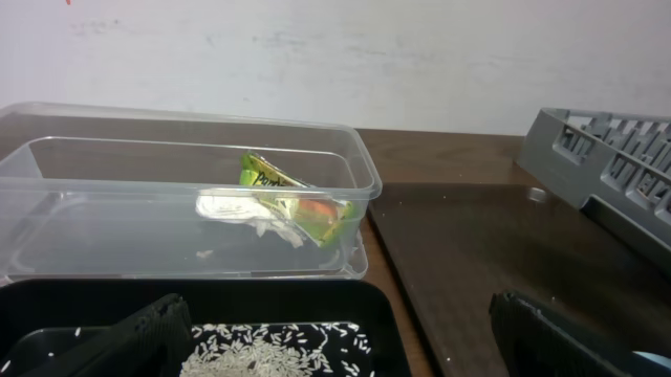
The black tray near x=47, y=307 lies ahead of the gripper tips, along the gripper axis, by 102 mm.
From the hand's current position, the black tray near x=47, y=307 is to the left.
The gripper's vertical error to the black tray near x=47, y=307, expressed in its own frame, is 104 mm down.
